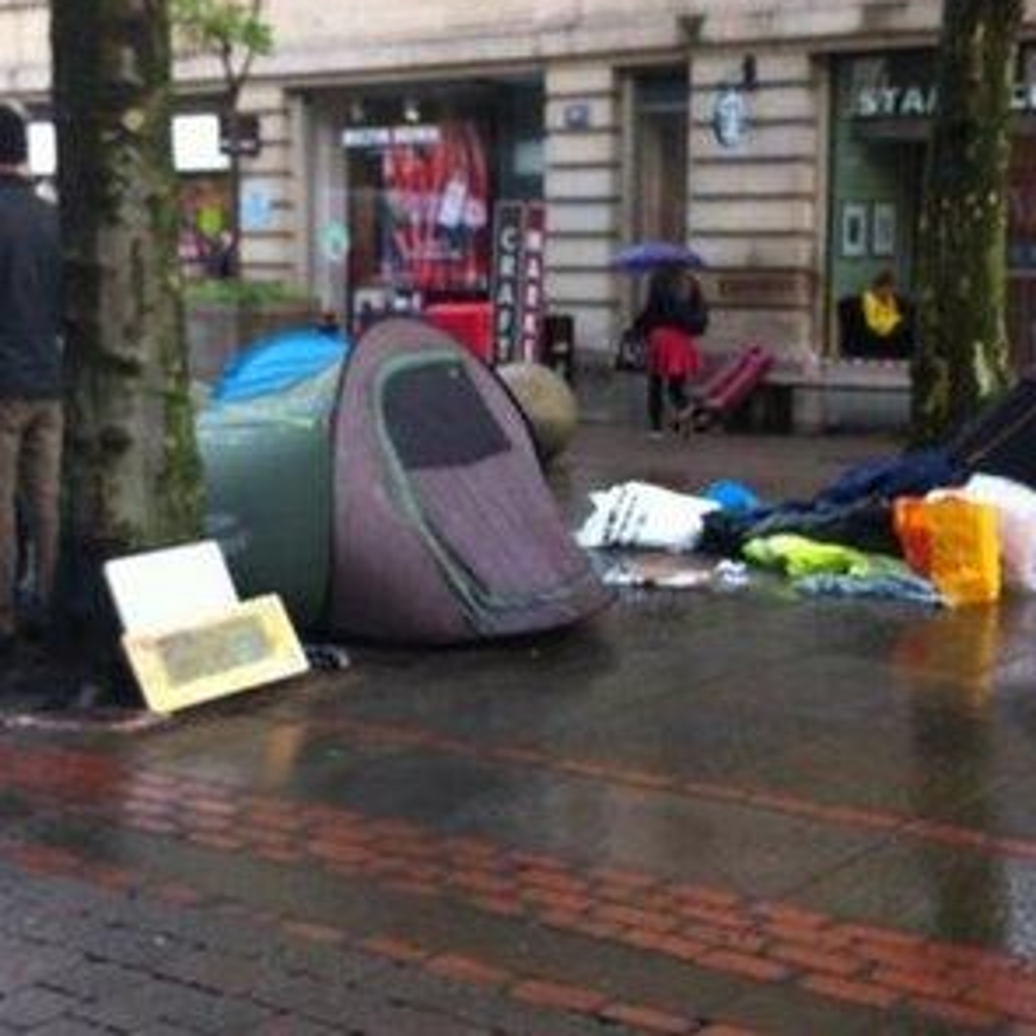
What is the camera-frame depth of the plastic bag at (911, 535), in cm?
992.2
